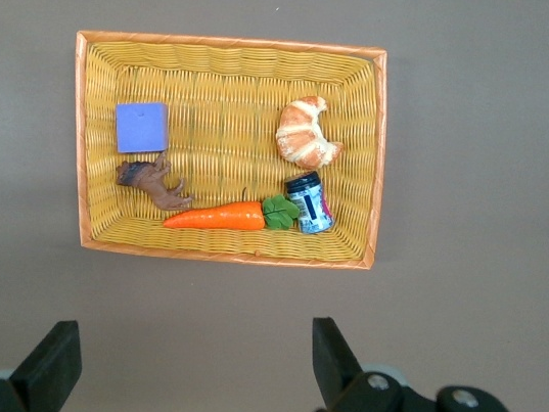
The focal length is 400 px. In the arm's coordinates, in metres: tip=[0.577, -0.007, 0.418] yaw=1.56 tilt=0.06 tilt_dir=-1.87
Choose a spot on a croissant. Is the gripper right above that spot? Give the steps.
Croissant: at (302, 143)
Where the gripper would land: (231, 194)
Gap right in the image ≈ 0.094 m
Gap up in the image ≈ 0.072 m
Image right, in the arm's axes = (cos(yaw), sin(yaw)) = (cos(1.56), sin(1.56)) = (0.011, 1.000)
Image up, in the arm's axes = (-sin(yaw), cos(yaw)) = (-1.000, 0.011)
Move = gap right * image right + gap up * image up = 0.094 * (0.011, 1.000) + 0.072 * (-1.000, 0.011) = (-0.071, 0.095) m
Target = tip + move = (0.577, -0.007) + (-0.071, 0.095) = (0.506, 0.088) m
Length of the move = sqrt((-0.071)^2 + 0.095^2) = 0.119 m
Lined up (within 0.02 m)? 0.119 >= 0.02, so no
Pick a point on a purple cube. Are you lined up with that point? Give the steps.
Purple cube: at (141, 122)
Where the gripper would land: (231, 194)
Gap right in the image ≈ -0.112 m
Gap up in the image ≈ 0.101 m
Image right, in the arm's axes = (cos(yaw), sin(yaw)) = (cos(1.56), sin(1.56)) = (0.011, 1.000)
Image up, in the arm's axes = (-sin(yaw), cos(yaw)) = (-1.000, 0.011)
Move = gap right * image right + gap up * image up = -0.112 * (0.011, 1.000) + 0.101 * (-1.000, 0.011) = (-0.102, -0.111) m
Target = tip + move = (0.577, -0.007) + (-0.102, -0.111) = (0.475, -0.118) m
Length of the move = sqrt((-0.102)^2 + (-0.111)^2) = 0.151 m
Lined up (within 0.02 m)? 0.151 >= 0.02, so no
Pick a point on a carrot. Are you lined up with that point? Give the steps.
Carrot: at (243, 215)
Where the gripper would land: (231, 194)
Gap right in the image ≈ 0.017 m
Gap up in the image ≈ -0.026 m
Image right, in the arm's axes = (cos(yaw), sin(yaw)) = (cos(1.56), sin(1.56)) = (0.011, 1.000)
Image up, in the arm's axes = (-sin(yaw), cos(yaw)) = (-1.000, 0.011)
Move = gap right * image right + gap up * image up = 0.017 * (0.011, 1.000) + (-0.026) * (-1.000, 0.011) = (0.026, 0.017) m
Target = tip + move = (0.577, -0.007) + (0.026, 0.017) = (0.603, 0.010) m
Length of the move = sqrt(0.026^2 + 0.017^2) = 0.031 m
Lined up (within 0.02 m)? 0.031 >= 0.02, so no
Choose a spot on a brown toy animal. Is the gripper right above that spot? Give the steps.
Brown toy animal: at (145, 176)
Where the gripper would land: (231, 194)
Gap right in the image ≈ -0.116 m
Gap up in the image ≈ 0.029 m
Image right, in the arm's axes = (cos(yaw), sin(yaw)) = (cos(1.56), sin(1.56)) = (0.011, 1.000)
Image up, in the arm's axes = (-sin(yaw), cos(yaw)) = (-1.000, 0.011)
Move = gap right * image right + gap up * image up = -0.116 * (0.011, 1.000) + 0.029 * (-1.000, 0.011) = (-0.030, -0.116) m
Target = tip + move = (0.577, -0.007) + (-0.030, -0.116) = (0.547, -0.123) m
Length of the move = sqrt((-0.030)^2 + (-0.116)^2) = 0.120 m
Lined up (within 0.02 m)? 0.120 >= 0.02, so no
